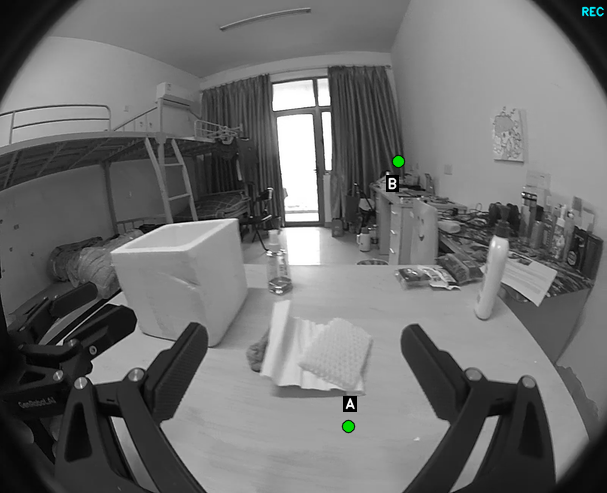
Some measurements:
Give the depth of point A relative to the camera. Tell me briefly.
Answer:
Maybe 19.1 cm.
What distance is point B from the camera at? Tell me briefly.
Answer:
I'd estimate 311.1 cm.
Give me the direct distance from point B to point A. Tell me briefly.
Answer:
Approximately 362.9 cm.
